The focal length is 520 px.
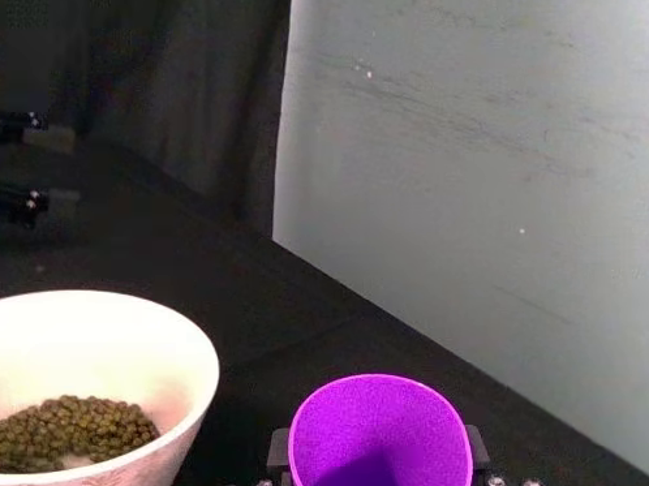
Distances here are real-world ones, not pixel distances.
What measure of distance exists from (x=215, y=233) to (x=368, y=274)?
382 millimetres

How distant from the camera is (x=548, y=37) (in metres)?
0.631

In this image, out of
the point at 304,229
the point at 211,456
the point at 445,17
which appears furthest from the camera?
the point at 304,229

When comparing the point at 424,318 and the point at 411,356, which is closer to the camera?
the point at 411,356

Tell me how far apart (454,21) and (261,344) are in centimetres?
54.5

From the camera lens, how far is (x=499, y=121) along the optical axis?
2.264 ft

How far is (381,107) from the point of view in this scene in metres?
0.822

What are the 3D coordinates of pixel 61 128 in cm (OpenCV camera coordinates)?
(-20.1, -8.8, 39.9)

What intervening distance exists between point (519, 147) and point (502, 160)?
28 millimetres

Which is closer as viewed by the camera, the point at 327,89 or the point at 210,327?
the point at 210,327

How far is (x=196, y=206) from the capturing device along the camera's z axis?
25.27 inches

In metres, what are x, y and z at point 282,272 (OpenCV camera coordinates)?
(-0.042, 0.031, 0.520)

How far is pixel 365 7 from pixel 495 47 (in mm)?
239

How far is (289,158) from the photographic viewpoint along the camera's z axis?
988 mm

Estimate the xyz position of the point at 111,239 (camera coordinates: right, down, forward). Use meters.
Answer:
(-0.219, -0.004, 0.533)

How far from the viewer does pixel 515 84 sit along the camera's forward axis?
2.191ft

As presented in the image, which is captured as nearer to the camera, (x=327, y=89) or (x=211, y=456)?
(x=211, y=456)

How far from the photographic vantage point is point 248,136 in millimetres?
892

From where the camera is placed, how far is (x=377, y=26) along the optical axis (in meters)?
0.804

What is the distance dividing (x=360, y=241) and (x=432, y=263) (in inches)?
5.84

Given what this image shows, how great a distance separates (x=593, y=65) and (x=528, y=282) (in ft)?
0.929

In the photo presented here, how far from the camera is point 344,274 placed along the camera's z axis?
36.98 inches

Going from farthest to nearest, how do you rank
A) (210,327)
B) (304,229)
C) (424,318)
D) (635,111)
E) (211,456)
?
(304,229)
(424,318)
(635,111)
(210,327)
(211,456)
